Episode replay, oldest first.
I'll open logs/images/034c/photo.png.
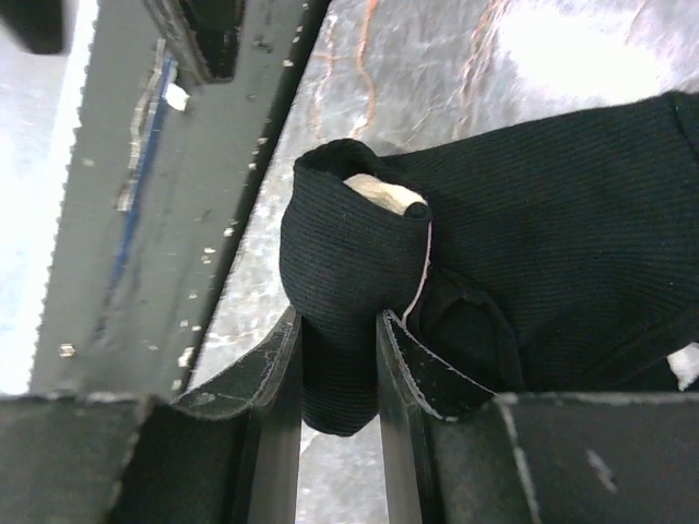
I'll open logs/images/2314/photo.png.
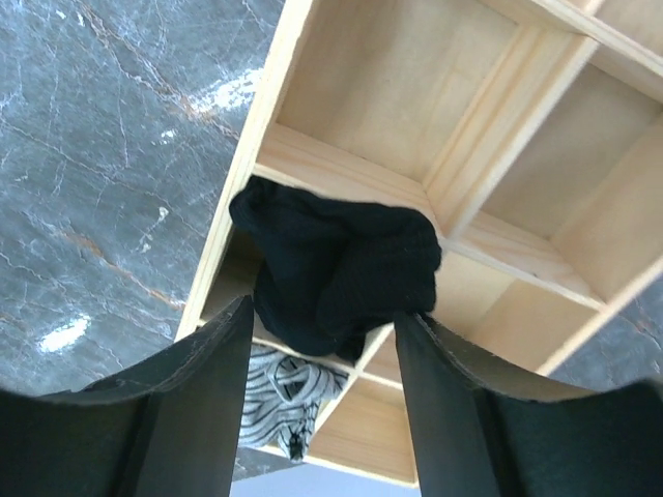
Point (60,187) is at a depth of 19.6 cm.
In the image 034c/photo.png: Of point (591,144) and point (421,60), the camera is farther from point (421,60).
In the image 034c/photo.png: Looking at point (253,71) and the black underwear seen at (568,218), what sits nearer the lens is the black underwear seen at (568,218).
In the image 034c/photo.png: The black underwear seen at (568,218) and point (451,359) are 5.6 cm apart.
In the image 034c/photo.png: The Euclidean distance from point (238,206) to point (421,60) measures 9.7 cm.
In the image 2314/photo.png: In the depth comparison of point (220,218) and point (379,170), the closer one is point (220,218).
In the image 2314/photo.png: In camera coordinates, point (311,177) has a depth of 14.1 cm.
